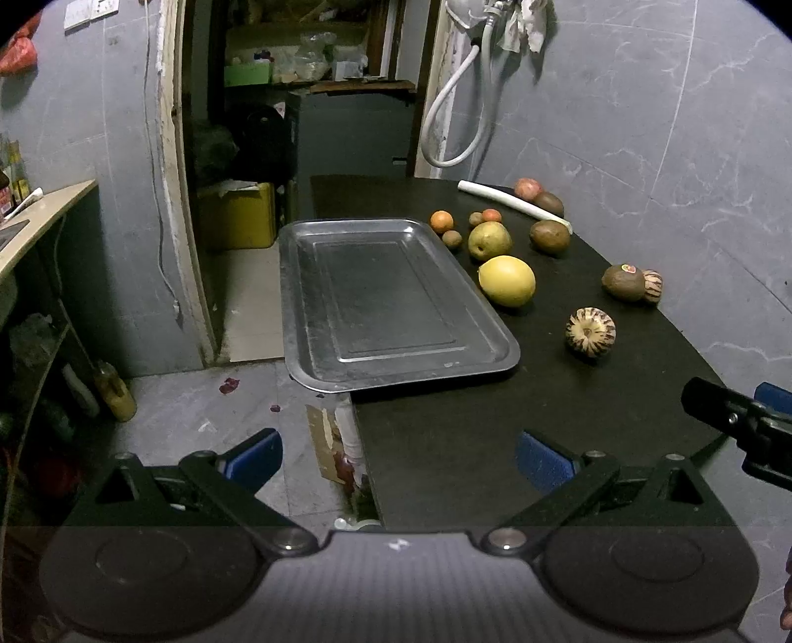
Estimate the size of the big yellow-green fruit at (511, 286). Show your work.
Actual span ≈ 6.1 cm
Opposite edges: (491, 259), (524, 303)
Span in pixels = √((524 − 491)² + (303 − 259)²) = 55 px
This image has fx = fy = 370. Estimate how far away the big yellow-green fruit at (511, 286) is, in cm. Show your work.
Distance from the camera = focal length × actual span ÷ span in pixels = 370 × 6.1 ÷ 55 = 41.0 cm
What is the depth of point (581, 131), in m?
0.580
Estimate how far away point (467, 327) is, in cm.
37.6
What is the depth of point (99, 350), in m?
1.004
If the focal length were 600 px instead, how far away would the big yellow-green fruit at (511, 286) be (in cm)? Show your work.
Distance from the camera = focal length × actual span ÷ span in pixels = 600 × 6.1 ÷ 55 = 66.5 cm
